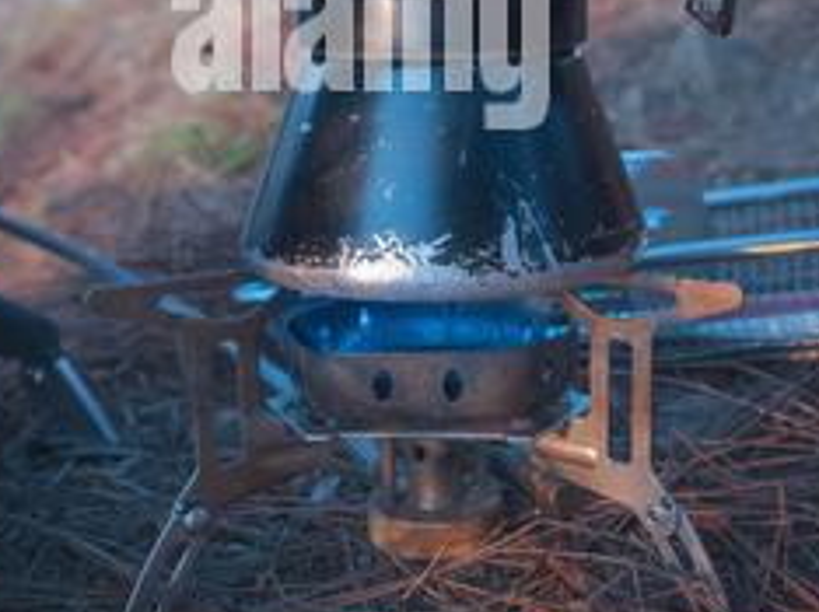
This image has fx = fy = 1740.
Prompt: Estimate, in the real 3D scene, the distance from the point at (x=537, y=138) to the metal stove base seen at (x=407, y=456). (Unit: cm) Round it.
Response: 12 cm.

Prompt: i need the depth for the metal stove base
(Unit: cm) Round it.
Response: 55 cm.

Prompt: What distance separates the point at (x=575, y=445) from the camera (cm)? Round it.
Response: 52 cm.

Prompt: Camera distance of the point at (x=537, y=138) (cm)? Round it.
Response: 50 cm.

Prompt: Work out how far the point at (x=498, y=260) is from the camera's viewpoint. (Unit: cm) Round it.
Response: 48 cm.

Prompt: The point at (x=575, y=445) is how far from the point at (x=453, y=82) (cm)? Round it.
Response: 12 cm.

